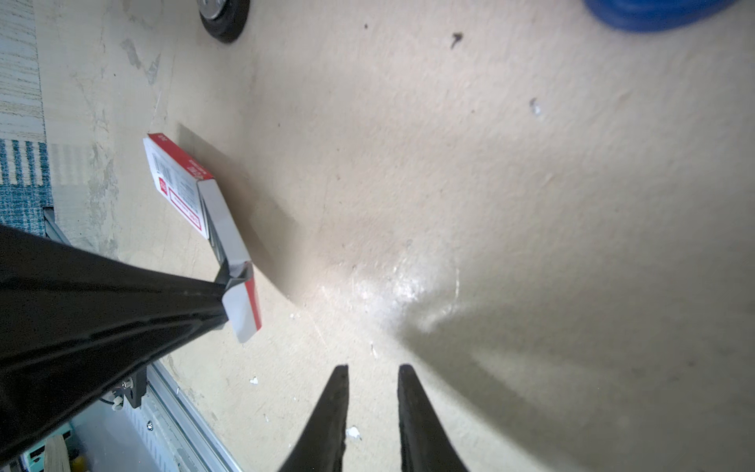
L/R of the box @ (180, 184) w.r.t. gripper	Left
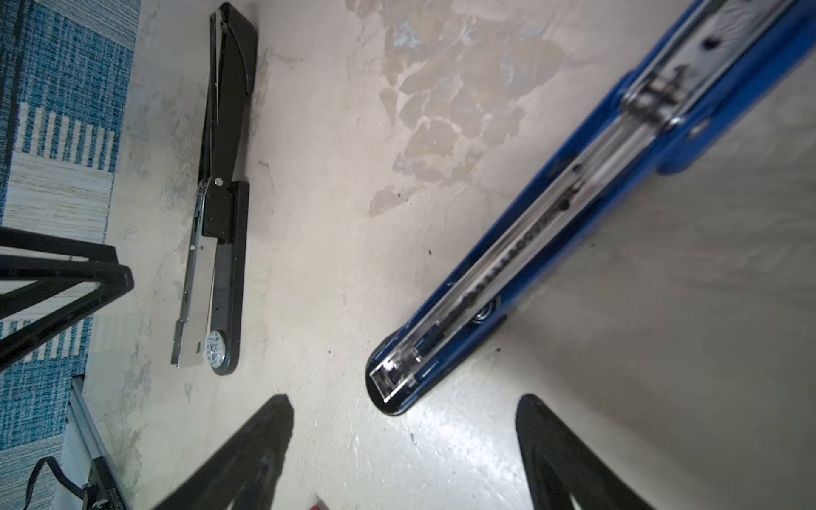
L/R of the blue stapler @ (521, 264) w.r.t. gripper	Right
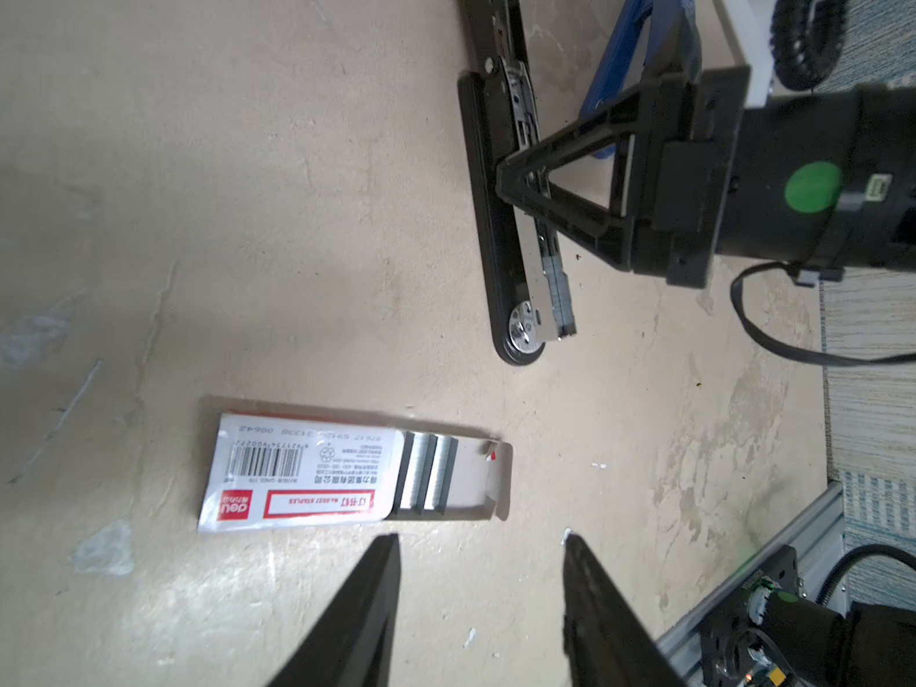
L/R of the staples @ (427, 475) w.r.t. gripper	Left
